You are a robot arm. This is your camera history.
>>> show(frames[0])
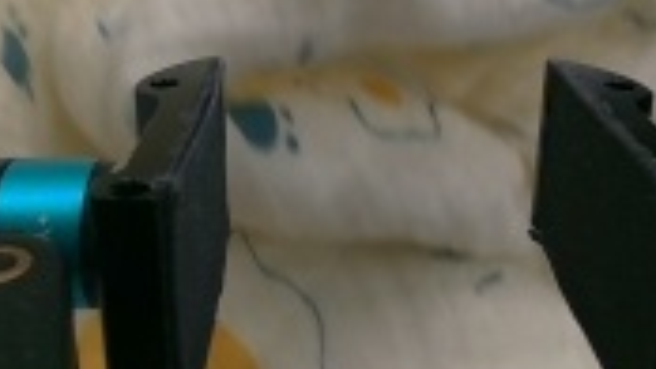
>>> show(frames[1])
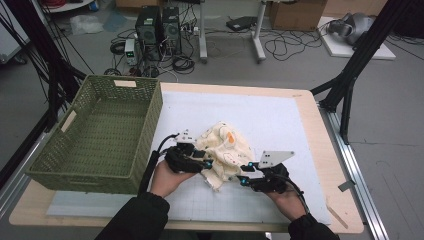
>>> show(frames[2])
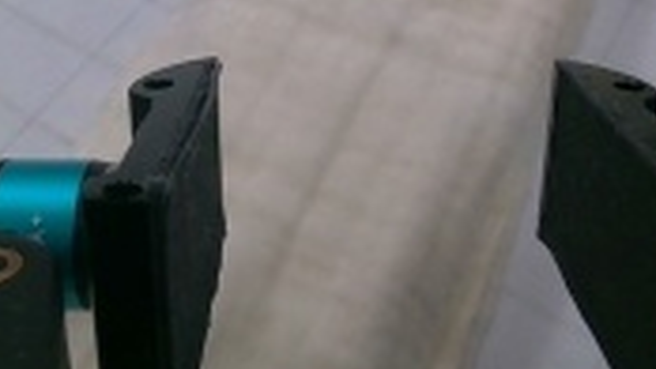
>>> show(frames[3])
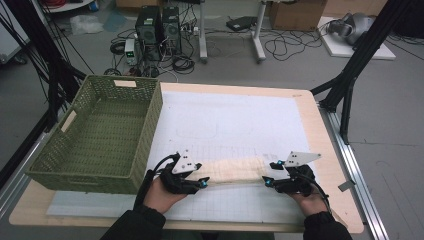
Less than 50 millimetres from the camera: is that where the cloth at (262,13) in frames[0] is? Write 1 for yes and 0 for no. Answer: 0
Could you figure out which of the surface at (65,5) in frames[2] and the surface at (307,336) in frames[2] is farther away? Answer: Comparing the surface at (307,336) in frames[2] and the surface at (65,5) in frames[2], the more distant object is the surface at (65,5) in frames[2].
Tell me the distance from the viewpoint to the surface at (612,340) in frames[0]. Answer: The camera is separated from the surface at (612,340) in frames[0] by 84 millimetres.
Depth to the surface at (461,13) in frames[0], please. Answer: Seen from the camera, the surface at (461,13) in frames[0] lies at a depth of 132 millimetres.
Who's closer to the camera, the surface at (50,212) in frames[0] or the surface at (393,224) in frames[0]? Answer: Looking at the surface at (50,212) in frames[0] and the surface at (393,224) in frames[0], what sits nearer the lens is the surface at (50,212) in frames[0].
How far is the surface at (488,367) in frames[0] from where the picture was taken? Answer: Judging by eye, the surface at (488,367) in frames[0] is 165 millimetres from the camera.
